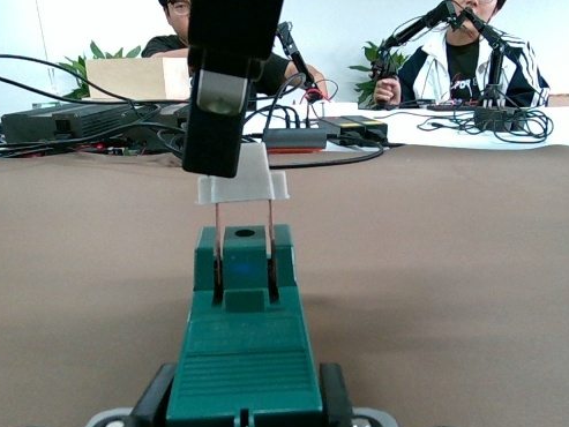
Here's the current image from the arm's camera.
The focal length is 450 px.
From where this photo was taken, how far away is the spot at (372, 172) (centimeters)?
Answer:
Roughly 51.2 centimeters.
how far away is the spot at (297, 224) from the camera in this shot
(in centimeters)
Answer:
35.1 centimeters from the camera.
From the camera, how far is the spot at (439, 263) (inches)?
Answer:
Around 10.9 inches.
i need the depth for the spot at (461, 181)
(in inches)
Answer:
Depth: 18.3 inches.
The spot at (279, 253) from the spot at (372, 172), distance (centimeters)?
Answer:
I'd say 34.9 centimeters.
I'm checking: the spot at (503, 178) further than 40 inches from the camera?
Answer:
nope
